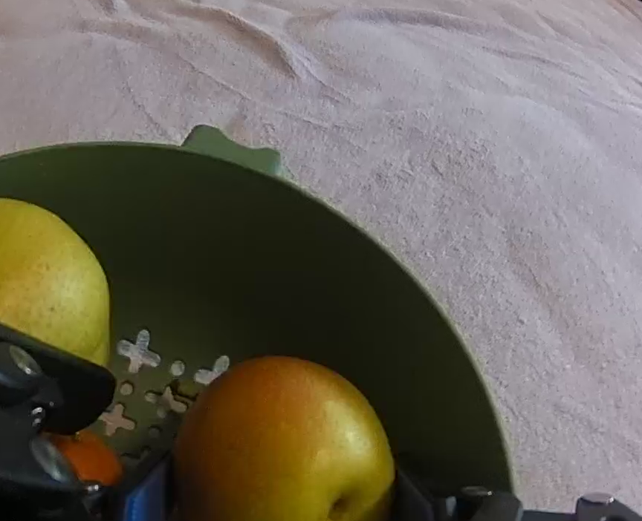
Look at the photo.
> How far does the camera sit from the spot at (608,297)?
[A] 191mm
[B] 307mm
B
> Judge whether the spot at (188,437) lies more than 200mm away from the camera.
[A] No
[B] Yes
A
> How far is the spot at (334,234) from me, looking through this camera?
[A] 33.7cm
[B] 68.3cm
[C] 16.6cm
C
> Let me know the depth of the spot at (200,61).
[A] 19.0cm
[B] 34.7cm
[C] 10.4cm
B
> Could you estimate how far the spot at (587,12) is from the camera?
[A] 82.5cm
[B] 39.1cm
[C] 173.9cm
A
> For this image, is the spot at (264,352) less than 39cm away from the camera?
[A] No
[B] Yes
B
